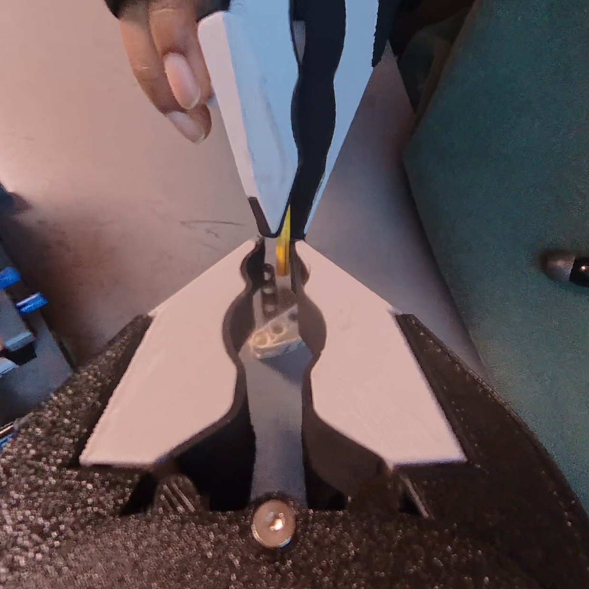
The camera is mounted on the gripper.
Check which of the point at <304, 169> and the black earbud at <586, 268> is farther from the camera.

Farther: the black earbud at <586, 268>

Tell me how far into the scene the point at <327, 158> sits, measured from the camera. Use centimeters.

12.4 cm or so.

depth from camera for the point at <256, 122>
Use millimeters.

About 107 mm from the camera.

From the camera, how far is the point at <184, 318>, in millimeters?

Around 95 mm.

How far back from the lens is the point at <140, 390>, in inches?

Roughly 3.0 in from the viewpoint.

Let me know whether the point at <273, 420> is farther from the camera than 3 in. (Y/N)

Y

